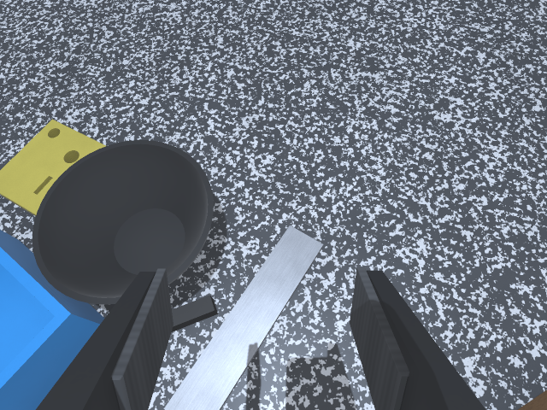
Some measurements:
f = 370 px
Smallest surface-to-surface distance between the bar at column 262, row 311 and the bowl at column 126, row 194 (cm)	4.4
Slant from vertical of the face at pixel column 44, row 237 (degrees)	17
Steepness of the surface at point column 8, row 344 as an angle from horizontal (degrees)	0
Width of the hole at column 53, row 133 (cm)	1.1
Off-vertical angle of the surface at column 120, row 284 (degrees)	33
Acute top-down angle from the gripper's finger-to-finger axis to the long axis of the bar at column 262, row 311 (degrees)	56
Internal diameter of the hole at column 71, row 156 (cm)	1.3
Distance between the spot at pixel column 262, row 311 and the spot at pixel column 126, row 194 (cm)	14.1
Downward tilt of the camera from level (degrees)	63
